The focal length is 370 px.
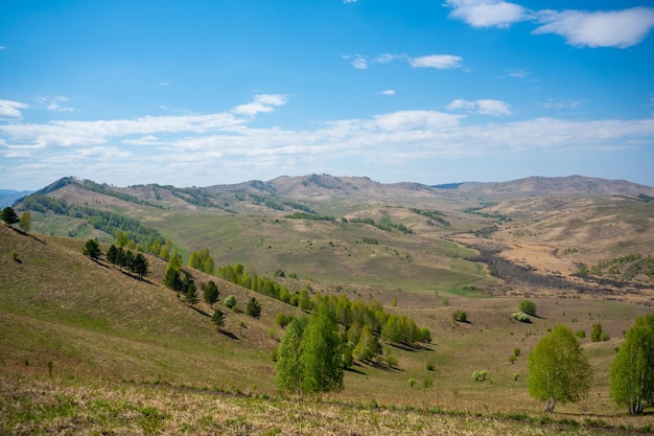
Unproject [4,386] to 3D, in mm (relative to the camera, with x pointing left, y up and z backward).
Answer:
(19165, -10002, -21984)

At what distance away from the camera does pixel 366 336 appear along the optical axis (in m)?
77.0

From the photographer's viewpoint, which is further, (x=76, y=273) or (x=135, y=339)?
(x=76, y=273)

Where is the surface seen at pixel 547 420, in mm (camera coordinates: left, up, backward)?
(-17799, -16327, -29781)

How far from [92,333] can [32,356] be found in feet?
56.0

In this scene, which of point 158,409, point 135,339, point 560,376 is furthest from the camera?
point 135,339

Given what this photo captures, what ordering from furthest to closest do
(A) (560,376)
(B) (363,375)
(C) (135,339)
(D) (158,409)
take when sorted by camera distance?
(B) (363,375)
(C) (135,339)
(A) (560,376)
(D) (158,409)

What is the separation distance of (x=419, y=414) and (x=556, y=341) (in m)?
22.7

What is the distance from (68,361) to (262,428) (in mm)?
27668

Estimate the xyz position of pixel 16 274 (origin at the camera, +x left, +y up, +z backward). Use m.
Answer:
(53.73, -9.75, -63.91)

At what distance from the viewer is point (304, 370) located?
3678 centimetres

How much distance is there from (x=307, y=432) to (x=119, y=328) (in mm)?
50118

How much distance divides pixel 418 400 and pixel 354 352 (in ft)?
126

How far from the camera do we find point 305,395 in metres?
36.3

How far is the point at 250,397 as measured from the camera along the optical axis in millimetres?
30797

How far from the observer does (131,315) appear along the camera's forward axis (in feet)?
207

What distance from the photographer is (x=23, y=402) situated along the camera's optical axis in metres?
20.1

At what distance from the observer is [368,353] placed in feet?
247

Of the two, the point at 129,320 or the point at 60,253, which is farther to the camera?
the point at 60,253

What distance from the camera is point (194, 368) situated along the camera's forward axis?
4656cm

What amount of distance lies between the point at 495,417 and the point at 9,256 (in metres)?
82.7

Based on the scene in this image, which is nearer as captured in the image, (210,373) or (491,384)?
(210,373)

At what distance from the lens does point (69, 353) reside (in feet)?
127
